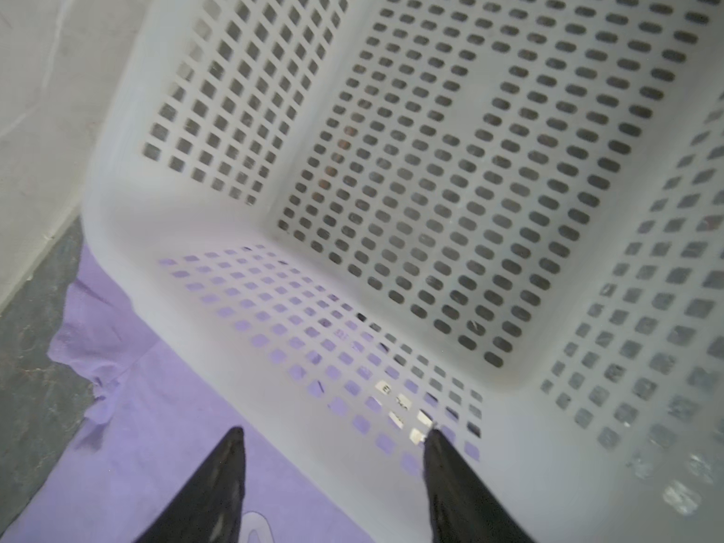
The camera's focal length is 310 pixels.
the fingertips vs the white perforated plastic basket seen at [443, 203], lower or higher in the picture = lower
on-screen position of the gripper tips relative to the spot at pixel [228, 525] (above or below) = above
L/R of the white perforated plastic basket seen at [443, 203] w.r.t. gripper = right
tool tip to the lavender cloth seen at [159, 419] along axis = 12.1 cm
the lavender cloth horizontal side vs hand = left
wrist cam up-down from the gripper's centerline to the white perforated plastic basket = up 3.0 cm
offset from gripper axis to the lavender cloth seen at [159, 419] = left 14.5 cm, down 14.1 cm
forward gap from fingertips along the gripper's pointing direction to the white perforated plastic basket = 13.1 cm
